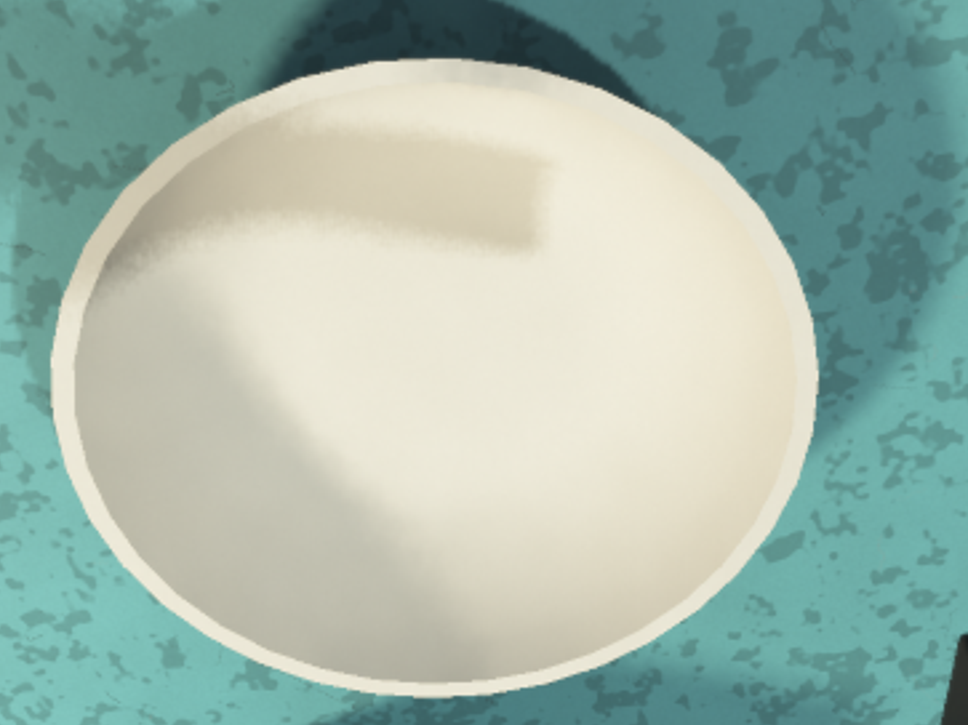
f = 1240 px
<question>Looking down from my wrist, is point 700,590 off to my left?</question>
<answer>no</answer>
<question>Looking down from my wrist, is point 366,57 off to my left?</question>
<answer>yes</answer>
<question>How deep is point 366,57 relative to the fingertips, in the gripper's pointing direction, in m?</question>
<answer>Looks like 0.090 metres.</answer>
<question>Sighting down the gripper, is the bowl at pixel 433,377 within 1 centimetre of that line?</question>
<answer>no</answer>
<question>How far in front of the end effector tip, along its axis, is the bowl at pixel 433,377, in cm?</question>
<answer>The bowl at pixel 433,377: 8.6 centimetres.</answer>
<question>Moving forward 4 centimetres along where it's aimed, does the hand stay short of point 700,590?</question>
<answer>yes</answer>
